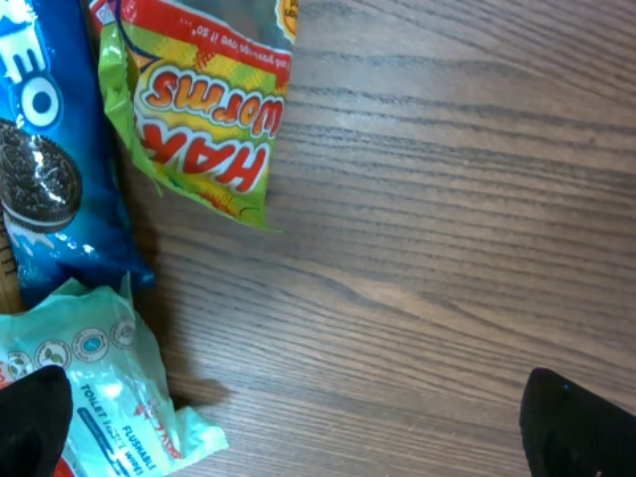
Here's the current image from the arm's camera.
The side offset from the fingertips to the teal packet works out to 8.5cm left.
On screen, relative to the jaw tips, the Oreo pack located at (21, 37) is higher.
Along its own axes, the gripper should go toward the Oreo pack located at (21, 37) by 9.6cm left and 7.0cm up.
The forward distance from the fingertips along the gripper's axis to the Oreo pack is 9.8cm.
